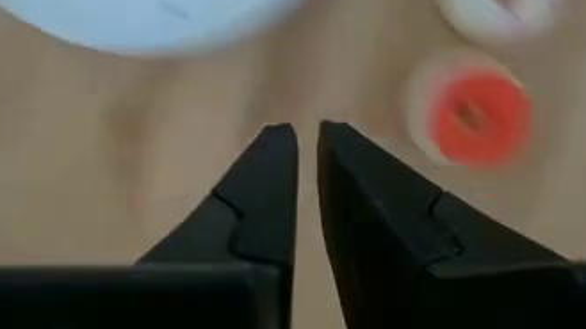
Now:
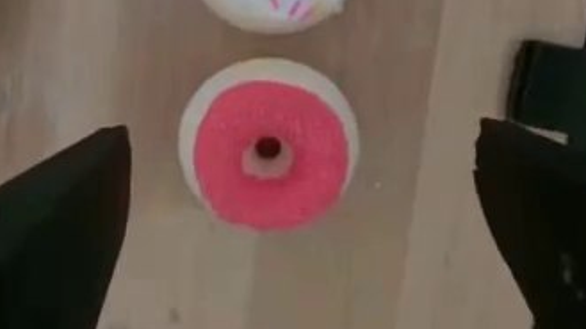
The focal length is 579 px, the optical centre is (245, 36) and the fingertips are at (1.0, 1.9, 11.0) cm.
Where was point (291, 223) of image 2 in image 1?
[486, 159]
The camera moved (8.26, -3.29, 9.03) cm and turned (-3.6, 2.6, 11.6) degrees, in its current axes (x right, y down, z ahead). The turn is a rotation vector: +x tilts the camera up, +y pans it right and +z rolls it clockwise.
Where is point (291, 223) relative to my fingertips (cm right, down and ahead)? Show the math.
Same point in image 1: (486, 159)
Lens distortion: small
Corrected for the turn = (486, 159) rotated by (3.6, -2.6, -11.6) degrees = (469, 73)
Disparity in x = 469 - 291 = 178 px
Pixels from centre = 469 - 245 = 224 px
Depth = (focal length * move right - pixels from centre * move ahead) / disparity = (579 * 8.26 - 224 * 9.03) / 178 = (4782.54 - 2022.72) / 178 = 2759.82 / 178 = 15.5 cm
Right of the camera = (x - centre x) * depth / focal length = (291 - 245) * 15.5 / 579 = 1.2 cm
Down from the camera = (y - centre y) * depth / focal length = (223 - 36) * 15.5 / 579 = 5.0 cm
From the fingertips = (right, down, depth) - fingertips = (1.2, 5.0, 15.5) - (1.0, 1.9, 11.0) = (0.2, 3.1, 4.5) cm
Between the fingers? no
